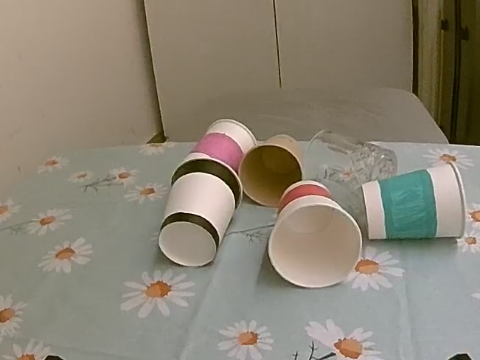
If this image were split down the middle into two tiles, which tile would hold the teal-banded cup at pixel (x=420, y=204), left or right?
Answer: right
If the teal-banded cup at pixel (x=420, y=204) were dragged vertically to the bottom of the photo, would the bottom-right quarter contain it?
Answer: yes
